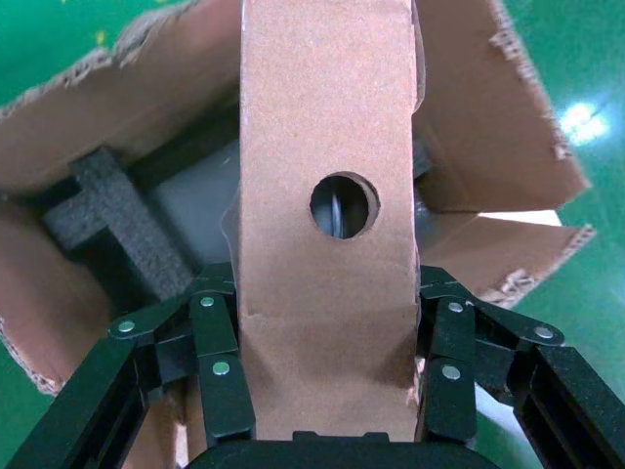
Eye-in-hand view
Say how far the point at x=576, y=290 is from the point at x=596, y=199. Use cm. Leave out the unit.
13.8
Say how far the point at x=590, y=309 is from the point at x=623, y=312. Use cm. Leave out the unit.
6.0
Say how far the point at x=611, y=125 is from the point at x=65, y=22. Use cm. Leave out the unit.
73.6
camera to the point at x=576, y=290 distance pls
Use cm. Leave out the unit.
65.4
